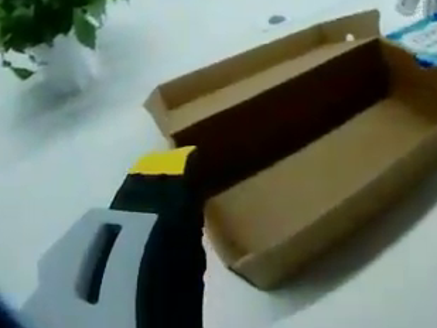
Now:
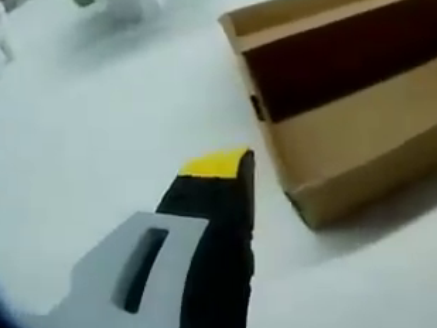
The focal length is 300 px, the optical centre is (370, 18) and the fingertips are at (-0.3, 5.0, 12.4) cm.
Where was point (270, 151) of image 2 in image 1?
[209, 227]
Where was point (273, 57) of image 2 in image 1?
[202, 135]
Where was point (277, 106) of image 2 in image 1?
[213, 181]
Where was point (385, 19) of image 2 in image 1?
[302, 86]
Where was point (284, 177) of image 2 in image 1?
[225, 252]
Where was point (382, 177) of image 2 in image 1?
[319, 239]
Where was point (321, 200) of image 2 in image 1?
[266, 265]
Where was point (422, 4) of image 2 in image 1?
[340, 65]
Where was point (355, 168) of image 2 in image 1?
[294, 235]
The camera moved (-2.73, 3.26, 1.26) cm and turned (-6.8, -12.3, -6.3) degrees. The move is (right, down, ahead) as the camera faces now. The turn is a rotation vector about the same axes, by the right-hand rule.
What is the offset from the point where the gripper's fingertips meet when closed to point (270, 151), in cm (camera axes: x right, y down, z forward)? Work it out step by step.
Same point in image 1: (209, 227)
Lens distortion: too large to triangulate
Estimated depth ≈ 18.4 cm
Right of the camera ≈ -6.9 cm
Down from the camera ≈ 9.2 cm
Offset = (right, down, depth) − fingertips = (-6.9, 9.2, 18.4) − (-0.3, 5.0, 12.4) = (-6.6, 4.2, 6.0) cm
Between the fingers? no
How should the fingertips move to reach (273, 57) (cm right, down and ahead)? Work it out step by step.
Same point in image 1: (202, 135)
Lens distortion: too large to triangulate
Estimated depth ≈ 28.3 cm
Right of the camera ≈ -9.5 cm
Down from the camera ≈ 3.8 cm
Offset = (right, down, depth) − fingertips = (-9.5, 3.8, 28.3) − (-0.3, 5.0, 12.4) = (-9.2, -1.2, 15.9) cm
Between the fingers? no
